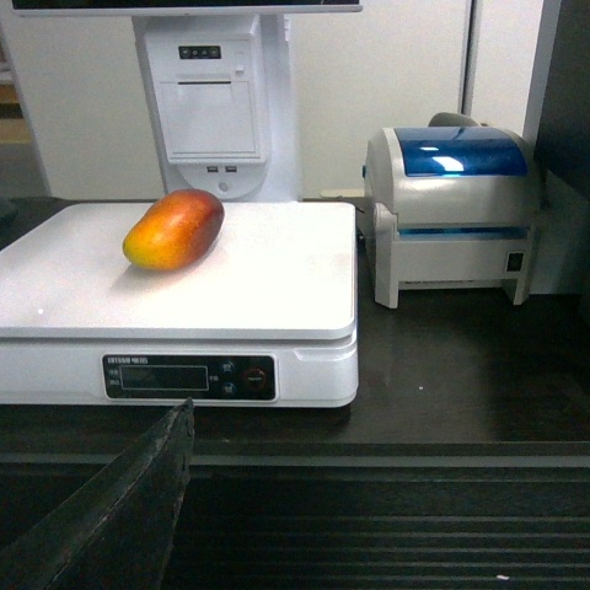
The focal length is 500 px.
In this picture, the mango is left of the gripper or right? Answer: Left
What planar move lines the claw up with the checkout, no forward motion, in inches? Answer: 1.6 inches right / 11.7 inches down
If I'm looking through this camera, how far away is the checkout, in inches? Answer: 16.5 inches
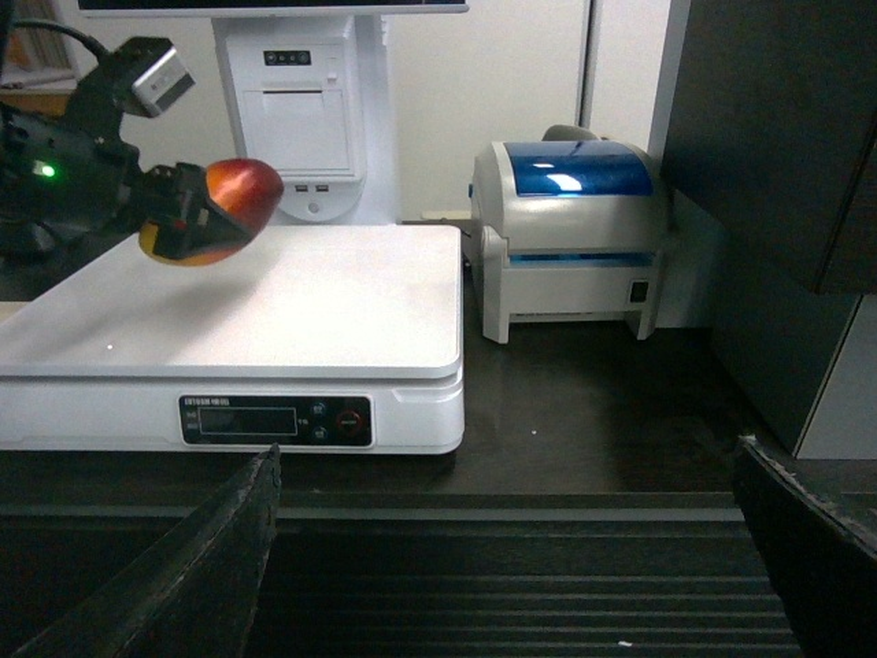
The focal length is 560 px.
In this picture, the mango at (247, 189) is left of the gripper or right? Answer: Left
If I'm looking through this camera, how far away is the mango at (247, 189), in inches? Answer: 15.4 inches
